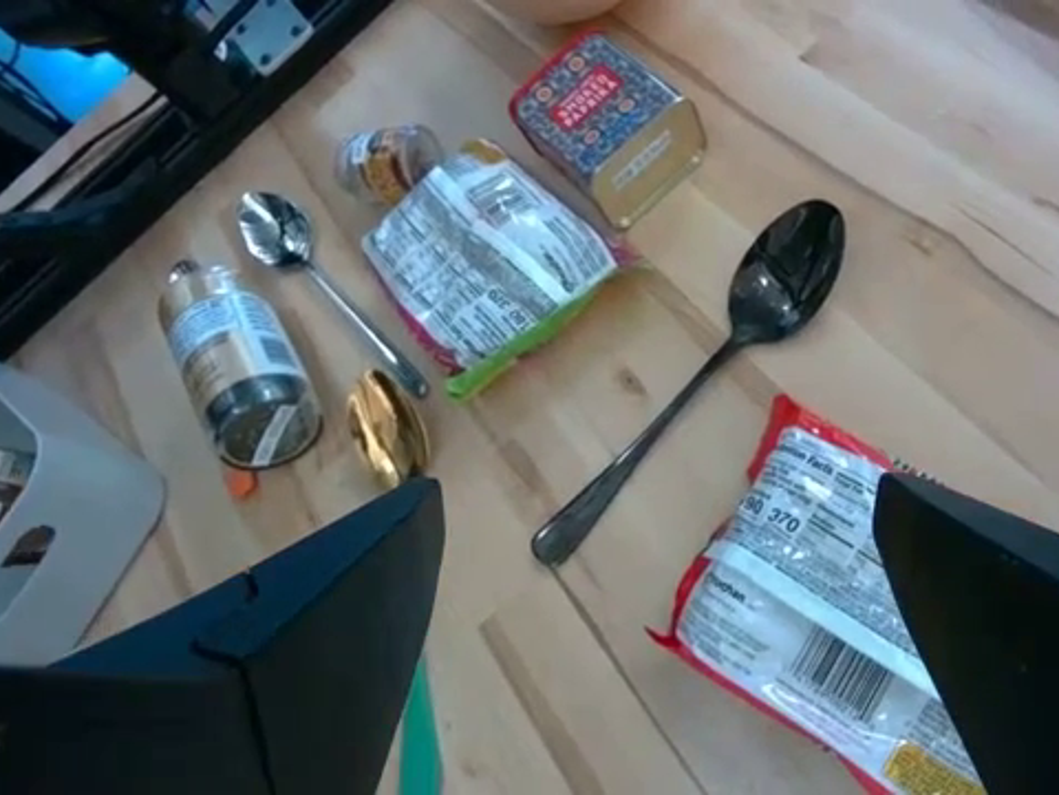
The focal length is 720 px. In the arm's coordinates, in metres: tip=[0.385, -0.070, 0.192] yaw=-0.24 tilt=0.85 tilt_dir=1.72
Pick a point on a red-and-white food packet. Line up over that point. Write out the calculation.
Red-and-white food packet: pixel (784, 621)
Going straight down, the gripper lands at: (827, 622)
Error right in the picture ≈ -0.015 m
Error up in the picture ≈ 0.002 m
Picture right, in the arm's axes = (cos(yaw), sin(yaw)) = (cos(-0.24), sin(-0.24)) = (0.971, -0.238)
Picture up, in the arm's axes = (-sin(yaw), cos(yaw)) = (0.238, 0.971)
Move = error right * picture right + error up * picture up = -0.015 * (0.971, -0.238) + 0.002 * (0.238, 0.971) = (-0.014, 0.006) m
Target = tip + move = (0.385, -0.070) + (-0.014, 0.006) = (0.371, -0.064) m
Length of the move = sqrt((-0.014)^2 + 0.006^2) = 0.015 m
Lined up before moving (within 0.02 m)? 0.015 < 0.02, so yes
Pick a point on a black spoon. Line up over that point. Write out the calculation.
Black spoon: pixel (790, 266)
Going straight down, the gripper lands at: (827, 622)
Error right in the picture ≈ 0.001 m
Error up in the picture ≈ 0.147 m
Picture right, in the arm's axes = (cos(yaw), sin(yaw)) = (cos(-0.24), sin(-0.24)) = (0.971, -0.238)
Picture up, in the arm's axes = (-sin(yaw), cos(yaw)) = (0.238, 0.971)
Move = error right * picture right + error up * picture up = 0.001 * (0.971, -0.238) + 0.147 * (0.238, 0.971) = (0.036, 0.142) m
Target = tip + move = (0.385, -0.070) + (0.036, 0.142) = (0.421, 0.072) m
Length of the move = sqrt(0.036^2 + 0.142^2) = 0.146 m
Lined up before moving (within 0.02 m)? 0.146 >= 0.02, so no
